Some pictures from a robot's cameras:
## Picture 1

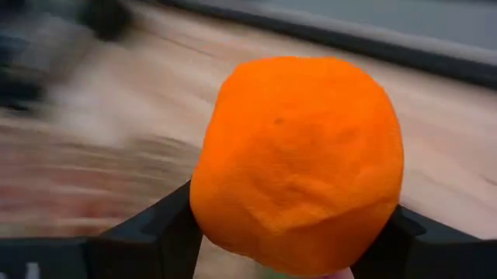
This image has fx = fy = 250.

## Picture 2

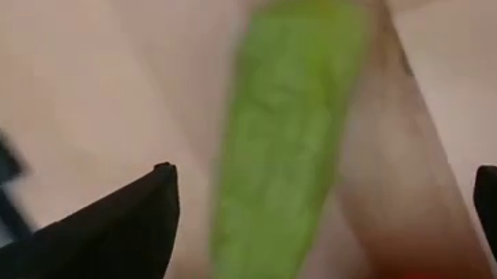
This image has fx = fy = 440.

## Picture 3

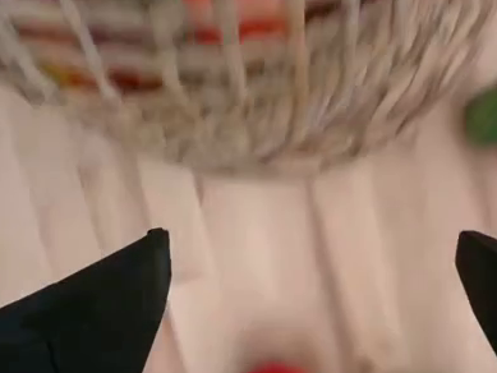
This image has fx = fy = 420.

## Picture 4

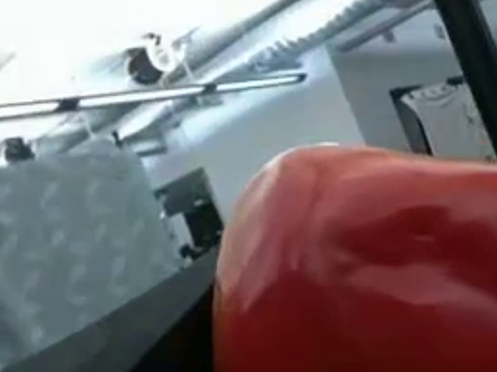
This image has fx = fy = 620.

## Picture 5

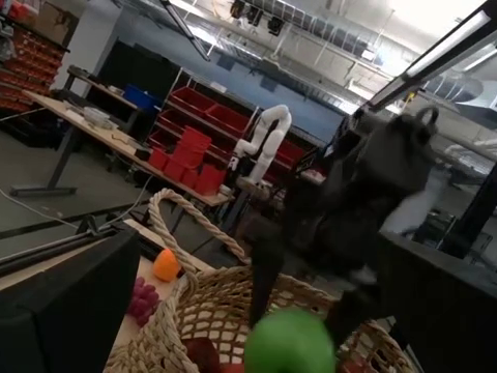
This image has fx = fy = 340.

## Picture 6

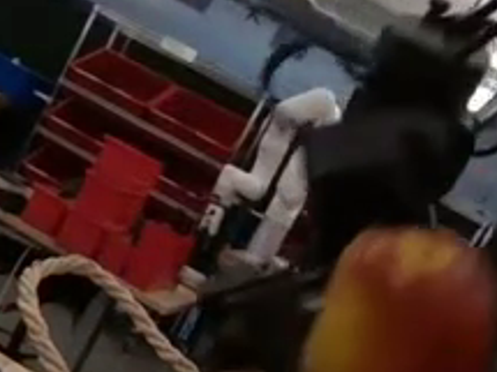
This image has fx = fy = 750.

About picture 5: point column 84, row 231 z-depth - 78.3 cm
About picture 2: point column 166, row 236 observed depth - 9.8 cm
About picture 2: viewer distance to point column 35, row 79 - 18.9 cm
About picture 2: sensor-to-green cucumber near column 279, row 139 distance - 13.0 cm
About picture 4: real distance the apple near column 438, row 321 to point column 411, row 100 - 463.0 cm
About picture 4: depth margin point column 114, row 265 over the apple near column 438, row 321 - 227.4 cm
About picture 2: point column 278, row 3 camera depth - 13.7 cm
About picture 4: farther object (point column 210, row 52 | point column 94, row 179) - Point column 210, row 52
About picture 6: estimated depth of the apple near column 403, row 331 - 27.8 cm
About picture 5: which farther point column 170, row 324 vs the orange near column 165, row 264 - The orange near column 165, row 264
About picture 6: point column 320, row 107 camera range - 251.1 cm
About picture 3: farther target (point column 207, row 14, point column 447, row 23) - Point column 447, row 23
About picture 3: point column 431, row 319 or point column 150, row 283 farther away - Point column 431, row 319
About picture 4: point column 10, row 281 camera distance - 208.8 cm
